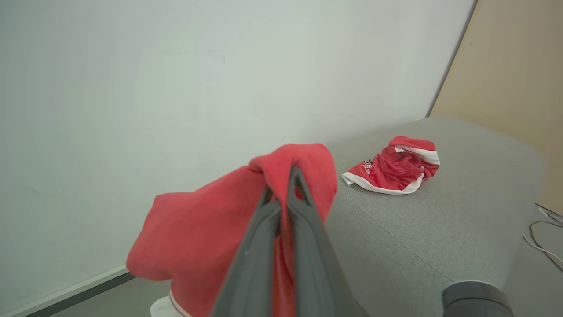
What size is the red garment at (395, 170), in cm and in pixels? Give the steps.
Physical size ≈ 21.4 cm
Endpoints: (368, 190), (433, 144)
Size in the image = √((433 - 368)² + (190 - 144)²) = 80 px
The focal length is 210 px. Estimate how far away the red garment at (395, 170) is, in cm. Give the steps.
Distance = focal length × physical size / size in the image = 210 × 21.4 / 80 = 56.2 cm
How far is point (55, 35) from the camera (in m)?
0.325
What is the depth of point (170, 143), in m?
0.529
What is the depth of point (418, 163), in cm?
54.0
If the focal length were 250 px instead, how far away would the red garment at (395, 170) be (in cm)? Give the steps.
Distance = focal length × physical size / size in the image = 250 × 21.4 / 80 = 66.9 cm
